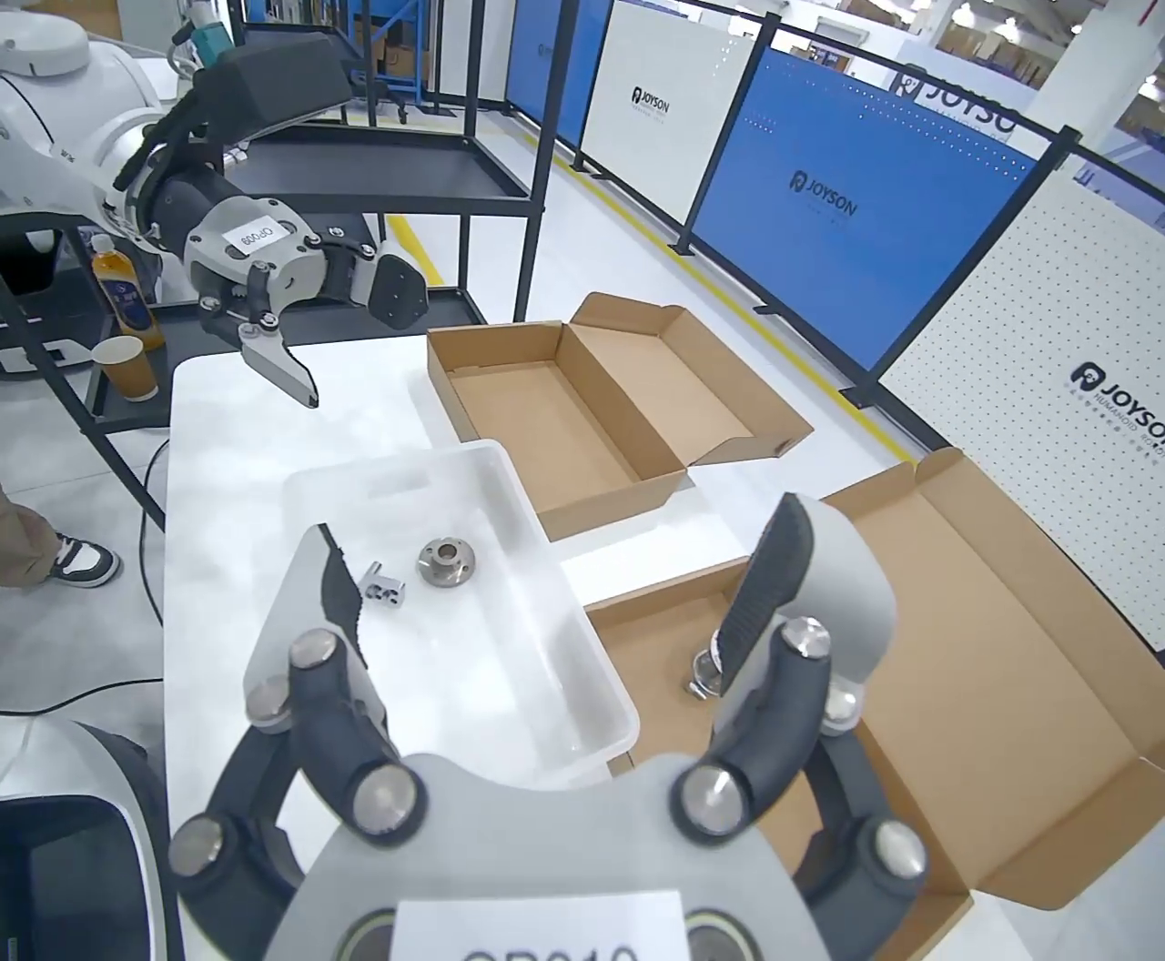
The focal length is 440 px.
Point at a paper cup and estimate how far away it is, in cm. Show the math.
Pixel: (132, 369)
Edge pixels: (112, 337), (137, 401)
Span in the image = √((137 - 112)² + (401 - 337)²) = 69 px
Physical span ≈ 11.4 cm
Distance = focal length × physical span / span in the image = 440 × 11.4 / 69 = 72.7 cm
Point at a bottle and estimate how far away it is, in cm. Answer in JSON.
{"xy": [124, 299], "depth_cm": 74.0}
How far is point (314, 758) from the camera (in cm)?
6.3
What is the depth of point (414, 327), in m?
0.938
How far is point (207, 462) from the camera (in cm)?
44.2
